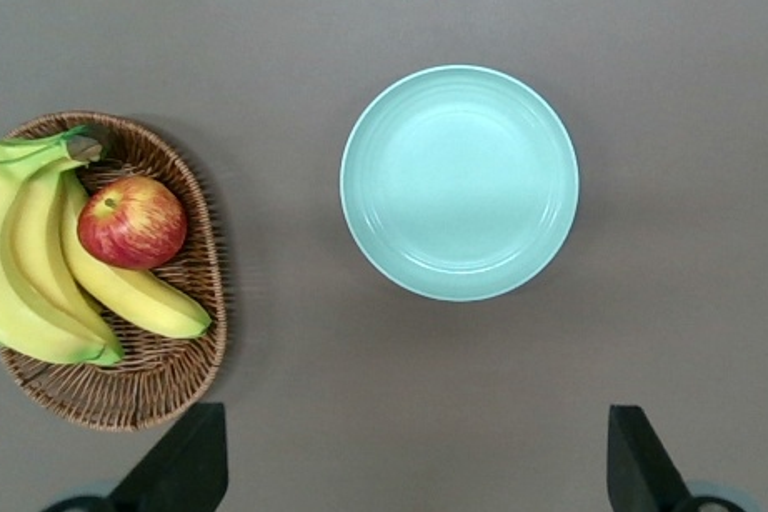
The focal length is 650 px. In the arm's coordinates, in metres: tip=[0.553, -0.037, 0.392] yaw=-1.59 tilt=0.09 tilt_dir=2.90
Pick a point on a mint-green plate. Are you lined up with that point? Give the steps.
Mint-green plate: pixel (460, 159)
Going straight down, the gripper lands at: (457, 166)
Offset right in the image ~ 0.003 m
Offset up in the image ~ 0.006 m
Image right, in the arm's axes = (cos(yaw), sin(yaw)) = (cos(-1.59), sin(-1.59)) = (-0.019, -1.000)
Image up, in the arm's axes = (-sin(yaw), cos(yaw)) = (1.000, -0.019)
Move = offset right * image right + offset up * image up = 0.003 * (-0.019, -1.000) + 0.006 * (1.000, -0.019) = (0.006, -0.003) m
Target = tip + move = (0.553, -0.037) + (0.006, -0.003) = (0.559, -0.040) m
Length of the move = sqrt(0.006**2 + (-0.003)**2) = 0.007 m
Lined up (within 0.02 m)? 0.007 < 0.02, so yes
